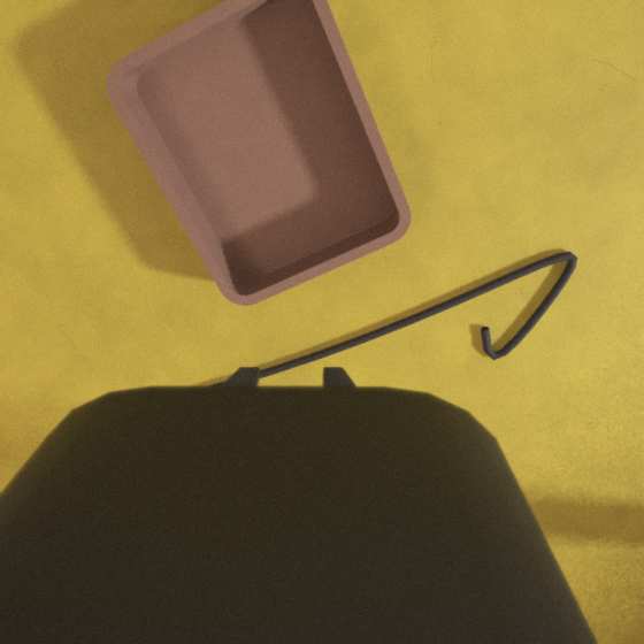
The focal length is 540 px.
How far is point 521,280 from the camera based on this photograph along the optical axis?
0.38 meters

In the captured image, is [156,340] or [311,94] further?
[156,340]

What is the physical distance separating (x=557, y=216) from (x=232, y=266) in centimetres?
22.0

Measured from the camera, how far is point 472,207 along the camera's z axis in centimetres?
35.9

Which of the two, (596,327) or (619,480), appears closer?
(596,327)

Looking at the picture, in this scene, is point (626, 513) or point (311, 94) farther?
point (626, 513)

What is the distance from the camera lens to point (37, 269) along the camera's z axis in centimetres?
37.6

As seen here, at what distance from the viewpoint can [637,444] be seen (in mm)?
438

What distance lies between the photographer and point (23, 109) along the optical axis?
1.096 ft

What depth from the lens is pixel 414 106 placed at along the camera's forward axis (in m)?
0.33

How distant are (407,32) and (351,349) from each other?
209mm

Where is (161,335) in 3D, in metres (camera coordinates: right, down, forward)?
(-0.117, 0.010, 0.397)

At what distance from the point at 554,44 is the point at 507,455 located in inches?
11.76

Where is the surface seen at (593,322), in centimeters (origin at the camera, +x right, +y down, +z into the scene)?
(19.7, 0.0, 39.3)

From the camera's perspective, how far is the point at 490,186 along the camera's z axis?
13.93 inches

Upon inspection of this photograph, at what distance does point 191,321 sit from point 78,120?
14.8 cm

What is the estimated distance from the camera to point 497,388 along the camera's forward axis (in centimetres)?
41.6
